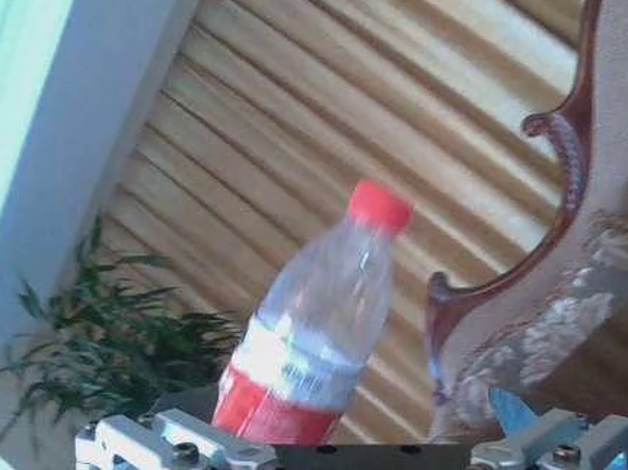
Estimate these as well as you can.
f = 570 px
[INFO] the point at x=80, y=392 camera range (feet): 7
[INFO] the point at x=158, y=317 vs the point at x=624, y=274 nearer camera: point at x=624, y=274
[INFO] the point at x=398, y=377 distance from viewpoint (feet): 8
[INFO] camera-to-point at x=283, y=173 distance (feet): 8
[INFO] the point at x=12, y=399 z distance from camera (feet): 9
